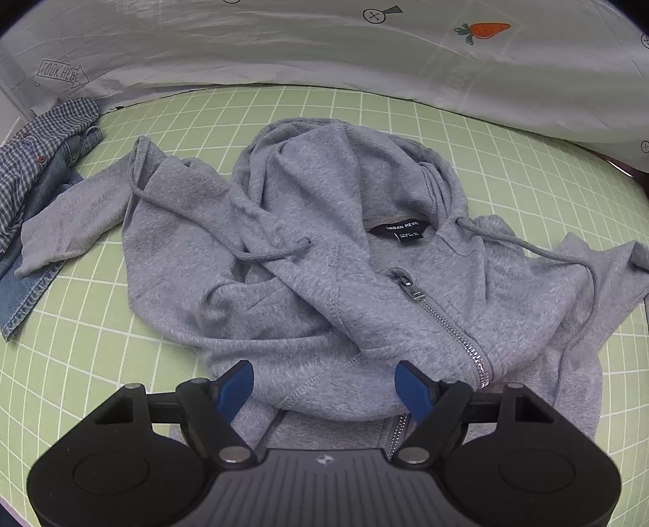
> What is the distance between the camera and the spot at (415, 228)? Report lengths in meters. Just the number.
0.262
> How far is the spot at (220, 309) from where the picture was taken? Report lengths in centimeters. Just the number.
18.5
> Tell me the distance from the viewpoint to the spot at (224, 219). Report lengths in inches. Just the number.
10.4
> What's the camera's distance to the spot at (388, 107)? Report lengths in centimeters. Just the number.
35.1
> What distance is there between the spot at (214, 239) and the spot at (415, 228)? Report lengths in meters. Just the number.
0.182
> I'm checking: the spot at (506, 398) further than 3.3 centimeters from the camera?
yep
